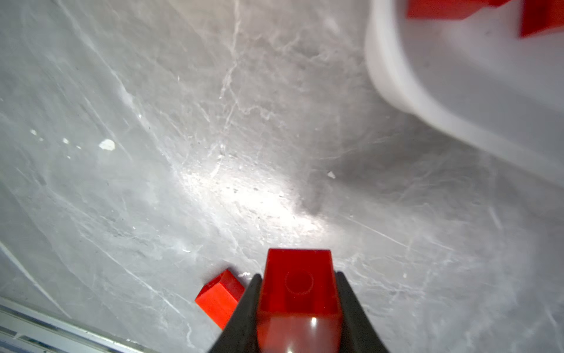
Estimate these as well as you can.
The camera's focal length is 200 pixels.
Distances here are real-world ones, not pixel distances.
The point at [189, 13] and the point at [176, 270] sit about 19 centimetres from each other.
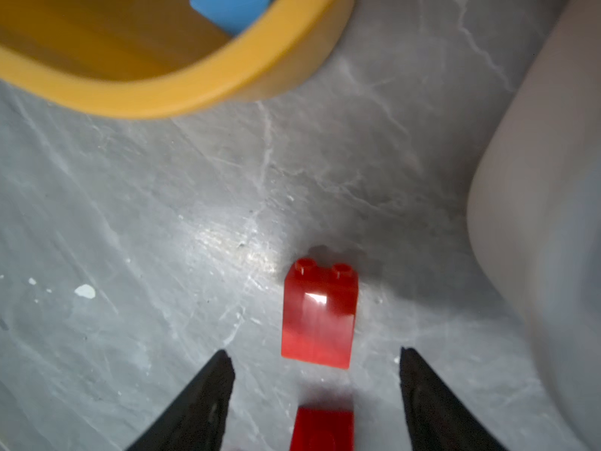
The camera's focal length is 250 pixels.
The point at [357, 332] and the point at [386, 423] sit about 5 centimetres from each other.
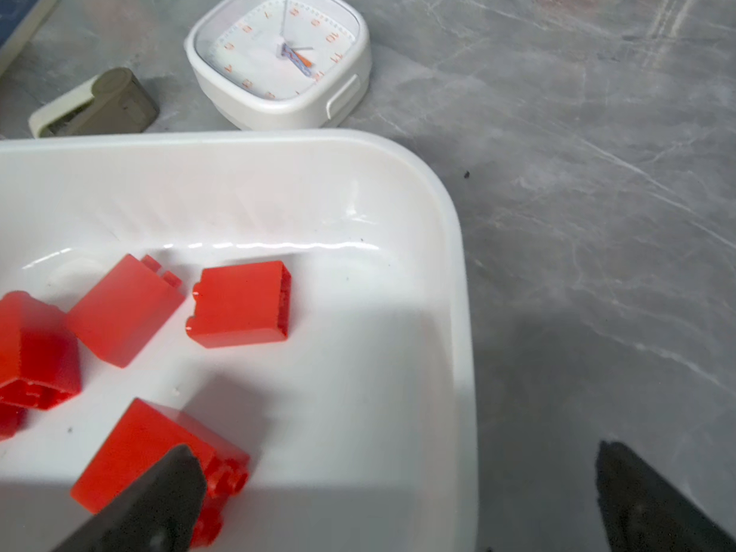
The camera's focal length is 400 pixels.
The point at [104, 283] and the point at [683, 274] sit about 27 centimetres from each other.
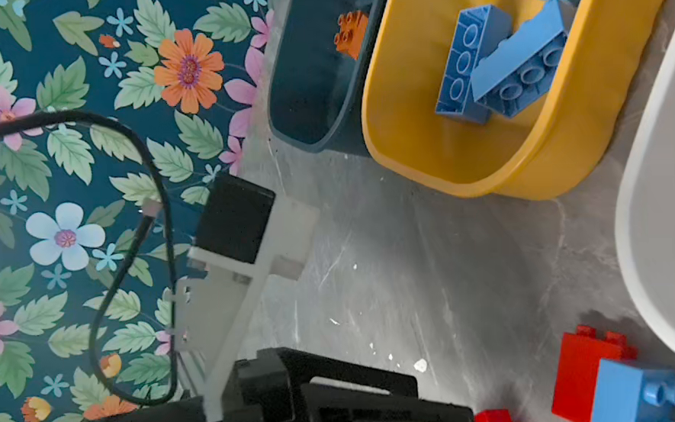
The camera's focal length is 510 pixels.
The point at [443, 4] and the point at [576, 172] sit about 15 centimetres from each other.
